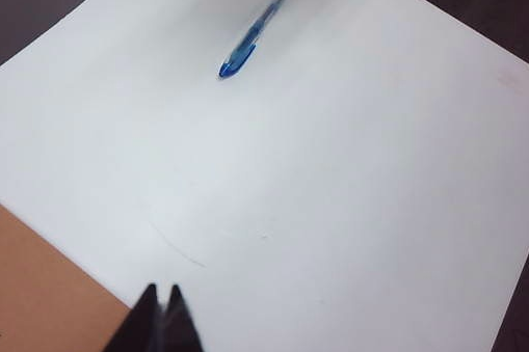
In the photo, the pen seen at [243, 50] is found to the right of the gripper.
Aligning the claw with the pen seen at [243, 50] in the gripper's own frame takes 1.6 inches right and 3.4 inches down.
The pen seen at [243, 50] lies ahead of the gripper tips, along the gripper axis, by 14.2 inches.
